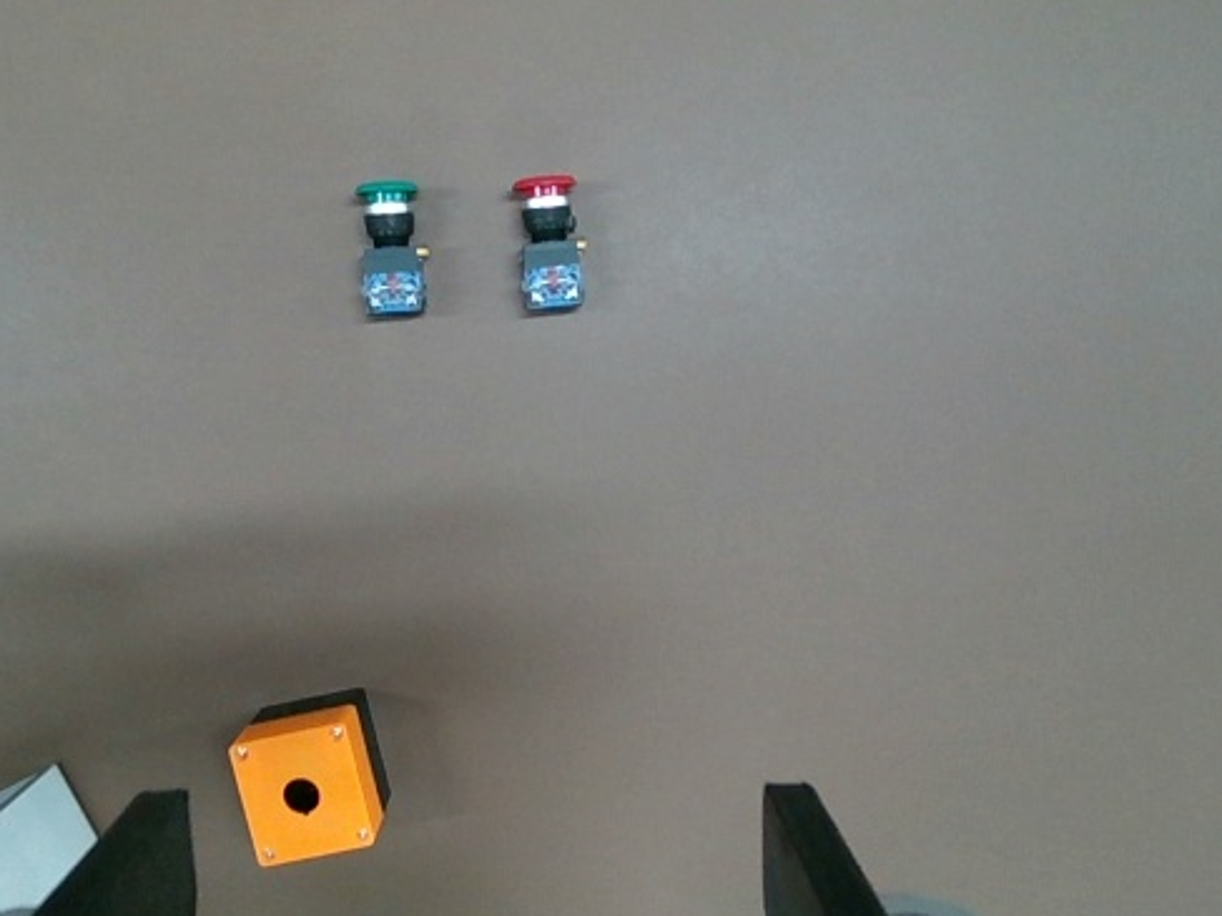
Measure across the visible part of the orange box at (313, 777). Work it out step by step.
Real size ~ 8.4 cm
Edge pixels: (241, 795), (380, 761)
Size in pixels = sqrt((380 - 241)**2 + (795 - 761)**2) = 143 px
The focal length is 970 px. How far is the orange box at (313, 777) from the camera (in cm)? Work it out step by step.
Distance = focal length * real size / size in pixels = 970 * 8.4 / 143 = 57.0 cm
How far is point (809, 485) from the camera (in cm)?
61.5
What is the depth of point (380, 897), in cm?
65.3
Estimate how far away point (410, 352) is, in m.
0.611
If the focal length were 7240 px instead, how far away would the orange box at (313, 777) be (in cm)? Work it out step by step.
Distance = focal length * real size / size in pixels = 7240 * 8.4 / 143 = 425.3 cm
